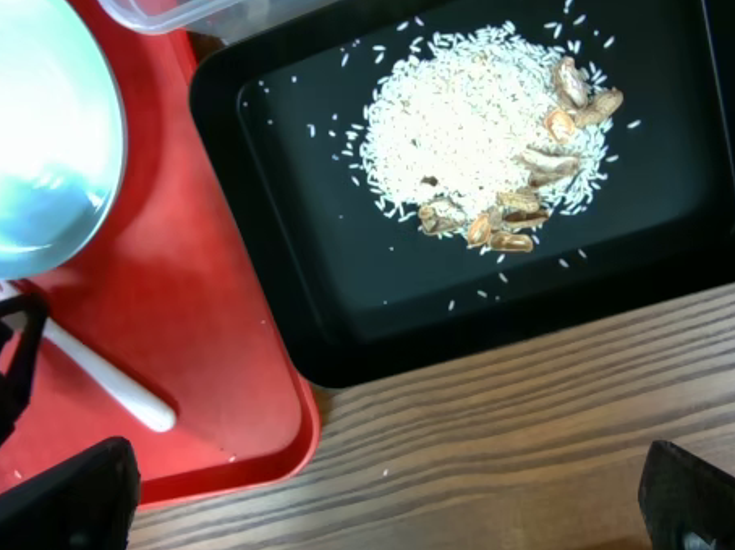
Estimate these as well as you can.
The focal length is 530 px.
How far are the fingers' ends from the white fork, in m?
0.301
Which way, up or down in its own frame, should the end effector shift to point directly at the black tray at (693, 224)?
down
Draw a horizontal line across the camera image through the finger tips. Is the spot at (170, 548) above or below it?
below
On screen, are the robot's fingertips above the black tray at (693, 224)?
no
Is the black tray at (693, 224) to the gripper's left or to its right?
right
